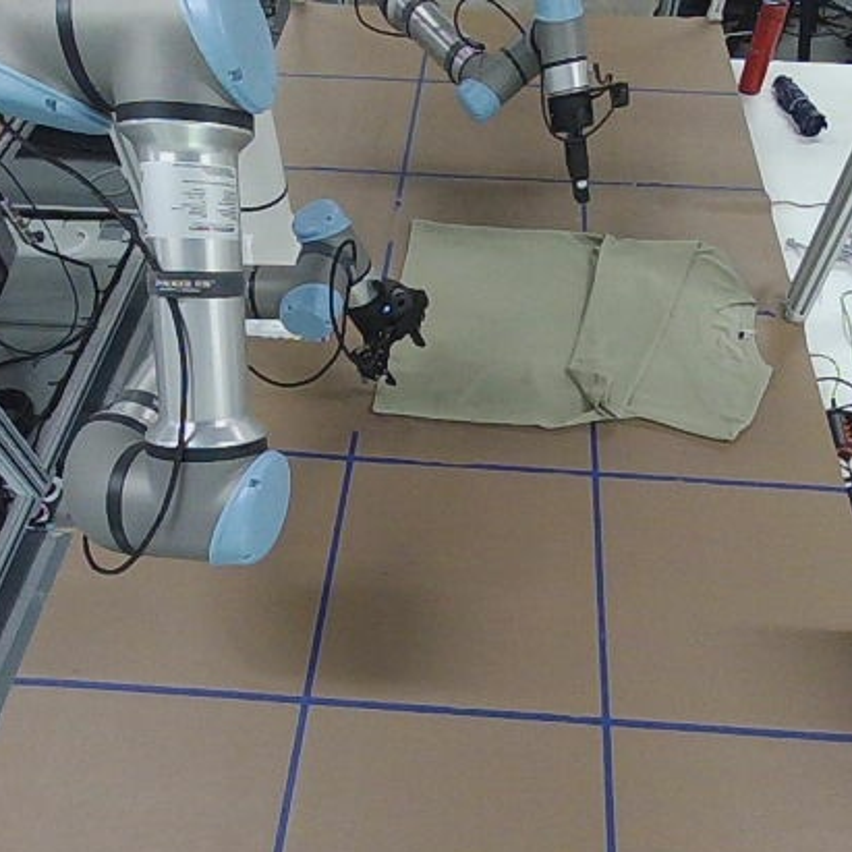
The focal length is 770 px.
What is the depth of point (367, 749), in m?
0.982
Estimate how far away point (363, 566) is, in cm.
113.8
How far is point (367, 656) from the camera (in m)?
1.056
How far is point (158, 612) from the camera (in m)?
1.093
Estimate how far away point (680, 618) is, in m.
1.089
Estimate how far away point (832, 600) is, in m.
1.110
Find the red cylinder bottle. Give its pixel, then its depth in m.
(765, 34), 1.980 m
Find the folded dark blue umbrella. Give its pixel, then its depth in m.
(807, 117), 1.966 m
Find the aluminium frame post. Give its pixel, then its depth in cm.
(797, 295), 138.3 cm
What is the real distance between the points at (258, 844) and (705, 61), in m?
2.095
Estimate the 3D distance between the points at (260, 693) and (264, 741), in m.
0.064
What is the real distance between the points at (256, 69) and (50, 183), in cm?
302.6
